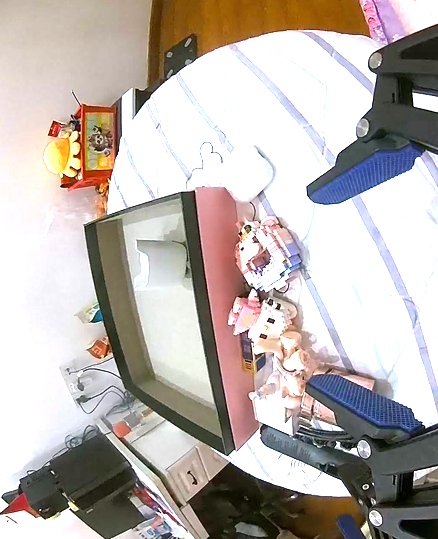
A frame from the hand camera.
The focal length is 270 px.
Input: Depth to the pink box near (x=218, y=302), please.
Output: 0.226 meters
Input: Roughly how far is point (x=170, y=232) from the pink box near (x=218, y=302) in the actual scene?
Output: 0.117 meters
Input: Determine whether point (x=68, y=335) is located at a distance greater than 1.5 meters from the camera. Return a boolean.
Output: false
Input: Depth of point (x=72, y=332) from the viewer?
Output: 1.084 meters
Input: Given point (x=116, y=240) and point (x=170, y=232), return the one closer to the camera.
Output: point (x=170, y=232)
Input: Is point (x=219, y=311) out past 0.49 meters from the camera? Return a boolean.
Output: false
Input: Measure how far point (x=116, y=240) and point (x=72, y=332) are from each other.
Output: 0.938 meters
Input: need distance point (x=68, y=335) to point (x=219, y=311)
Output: 1.129 meters
